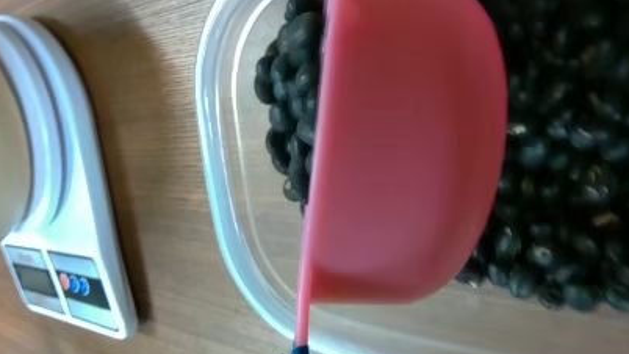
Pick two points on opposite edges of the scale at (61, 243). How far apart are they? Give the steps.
Physical span ≈ 21.8 cm
Edge pixels: (11, 16), (78, 327)
Span in pixels = sqrt((78 - 11)^2 + (327 - 16)^2) = 318 px
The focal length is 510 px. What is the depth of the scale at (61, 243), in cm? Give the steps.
Distance = focal length * physical span / span in pixels = 510 * 21.8 / 318 = 35.0 cm
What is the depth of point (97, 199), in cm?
31.7
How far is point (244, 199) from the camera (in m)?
0.166
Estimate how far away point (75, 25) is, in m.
0.318
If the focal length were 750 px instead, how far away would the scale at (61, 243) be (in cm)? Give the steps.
Distance = focal length * physical span / span in pixels = 750 * 21.8 / 318 = 51.4 cm
